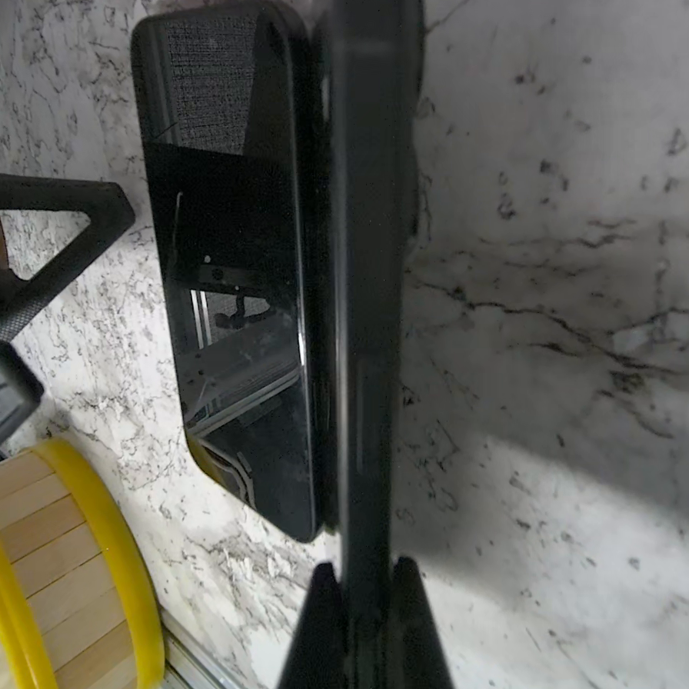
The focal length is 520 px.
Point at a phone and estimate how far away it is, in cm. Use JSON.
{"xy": [223, 62], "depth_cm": 13.0}
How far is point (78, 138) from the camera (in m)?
0.208
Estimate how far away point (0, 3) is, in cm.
22.1
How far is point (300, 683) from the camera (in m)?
0.066
